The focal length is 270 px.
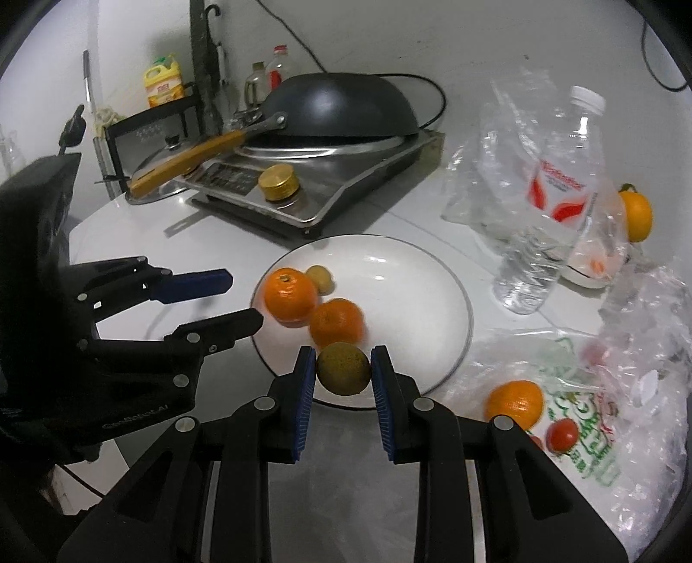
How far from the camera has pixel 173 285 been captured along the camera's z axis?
0.147 meters

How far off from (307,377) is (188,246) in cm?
30.8

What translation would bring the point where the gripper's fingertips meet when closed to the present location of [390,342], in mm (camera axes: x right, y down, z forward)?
(37, 11, 79)

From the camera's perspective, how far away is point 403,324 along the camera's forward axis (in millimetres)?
221

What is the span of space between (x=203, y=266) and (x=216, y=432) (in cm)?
26.5

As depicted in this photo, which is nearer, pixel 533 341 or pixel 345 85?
pixel 533 341

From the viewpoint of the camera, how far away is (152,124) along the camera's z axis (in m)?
0.731

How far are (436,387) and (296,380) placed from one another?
0.332 feet

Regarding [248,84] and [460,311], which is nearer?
[460,311]

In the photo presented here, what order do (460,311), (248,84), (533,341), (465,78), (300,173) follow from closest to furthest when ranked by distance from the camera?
(533,341)
(460,311)
(300,173)
(465,78)
(248,84)

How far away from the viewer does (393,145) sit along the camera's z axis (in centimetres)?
34.5

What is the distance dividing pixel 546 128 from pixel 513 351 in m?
0.231

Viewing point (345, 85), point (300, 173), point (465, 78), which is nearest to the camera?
point (300, 173)

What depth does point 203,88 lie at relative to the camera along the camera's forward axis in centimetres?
69.0

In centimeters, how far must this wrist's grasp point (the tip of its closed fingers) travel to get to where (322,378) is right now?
2.0

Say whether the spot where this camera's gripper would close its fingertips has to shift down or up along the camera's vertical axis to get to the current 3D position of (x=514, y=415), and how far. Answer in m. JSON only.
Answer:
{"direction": "down", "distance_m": 0.048}

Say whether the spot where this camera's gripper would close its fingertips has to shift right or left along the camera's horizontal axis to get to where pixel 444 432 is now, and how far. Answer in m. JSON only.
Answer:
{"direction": "right", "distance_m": 0.028}

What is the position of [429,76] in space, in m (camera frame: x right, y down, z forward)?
(0.185, -0.436, 0.416)

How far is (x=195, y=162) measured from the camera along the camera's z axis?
11.60 inches

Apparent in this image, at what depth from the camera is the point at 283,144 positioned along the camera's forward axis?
1.074 feet

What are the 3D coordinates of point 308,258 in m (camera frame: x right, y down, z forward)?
(-0.033, -0.024, 0.256)

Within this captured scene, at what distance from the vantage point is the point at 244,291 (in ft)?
0.850

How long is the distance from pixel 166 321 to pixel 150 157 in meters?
0.548

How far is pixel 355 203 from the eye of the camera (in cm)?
37.8

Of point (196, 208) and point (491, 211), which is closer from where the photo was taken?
point (491, 211)

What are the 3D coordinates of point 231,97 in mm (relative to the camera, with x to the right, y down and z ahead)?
(-400, -670, 730)

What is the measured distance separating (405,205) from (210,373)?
0.338 m
